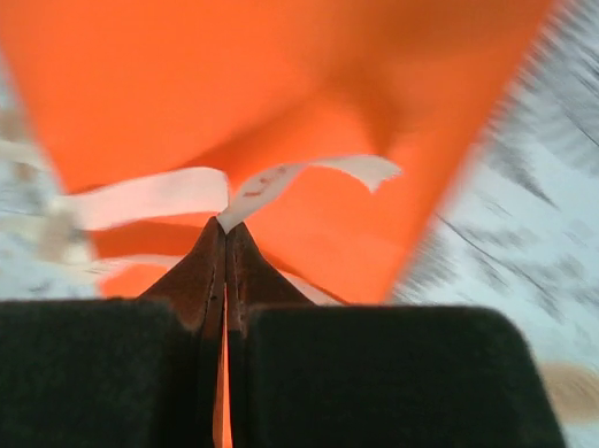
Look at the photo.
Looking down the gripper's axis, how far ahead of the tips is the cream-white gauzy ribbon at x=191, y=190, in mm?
around 69mm
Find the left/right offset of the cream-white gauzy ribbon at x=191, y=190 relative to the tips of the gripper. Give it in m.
0.021m left
